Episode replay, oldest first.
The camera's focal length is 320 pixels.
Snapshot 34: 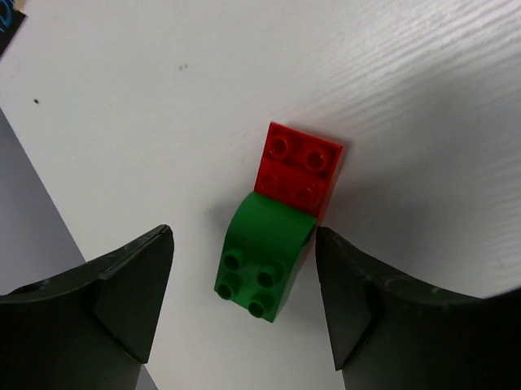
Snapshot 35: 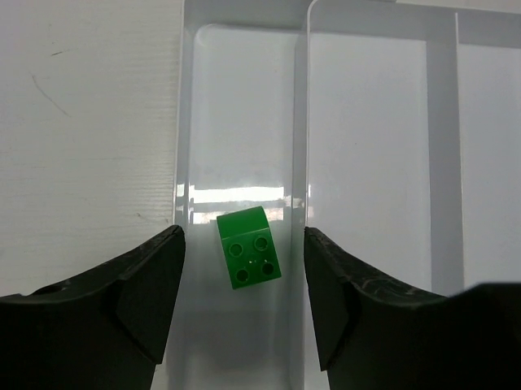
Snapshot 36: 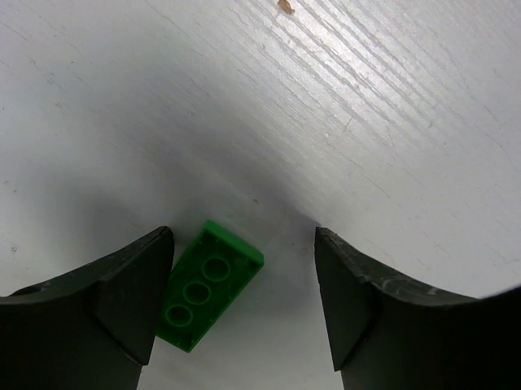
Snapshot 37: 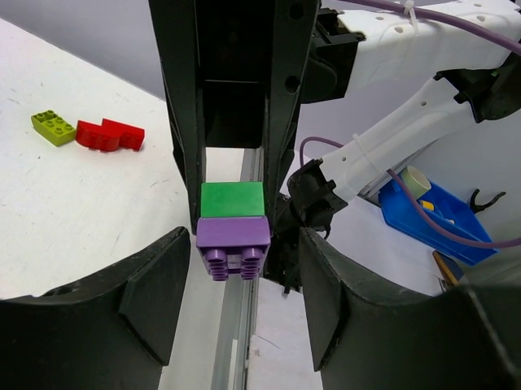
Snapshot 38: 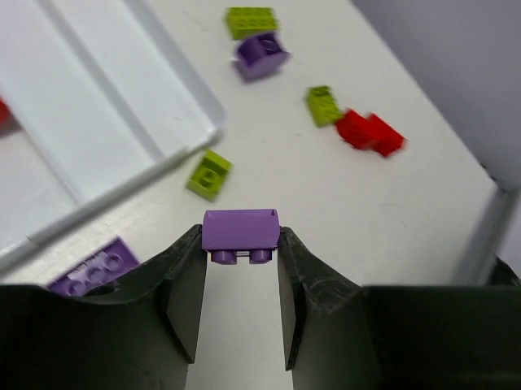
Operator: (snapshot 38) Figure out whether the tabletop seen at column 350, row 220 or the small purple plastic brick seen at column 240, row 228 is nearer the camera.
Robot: The small purple plastic brick
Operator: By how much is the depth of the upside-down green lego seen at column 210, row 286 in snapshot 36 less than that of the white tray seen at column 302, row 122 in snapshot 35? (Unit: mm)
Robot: 71 millimeters
